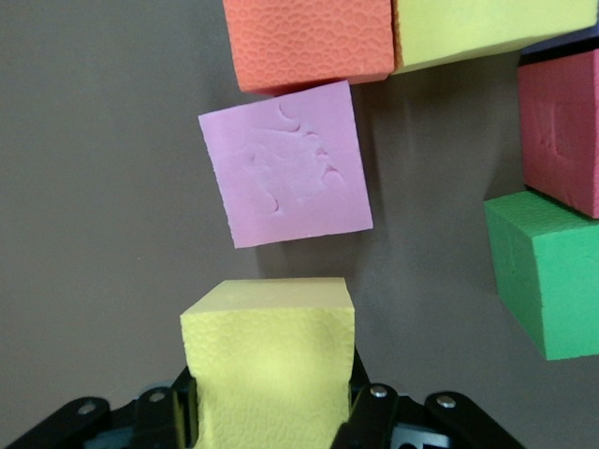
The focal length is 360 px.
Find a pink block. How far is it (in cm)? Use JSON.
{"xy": [285, 176], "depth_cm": 15.2}
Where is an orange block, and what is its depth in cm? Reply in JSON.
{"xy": [314, 42], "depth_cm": 13.2}
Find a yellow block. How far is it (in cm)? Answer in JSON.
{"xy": [269, 351], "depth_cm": 12.2}
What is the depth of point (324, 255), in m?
0.226
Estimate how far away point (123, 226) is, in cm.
24.0
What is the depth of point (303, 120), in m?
0.143
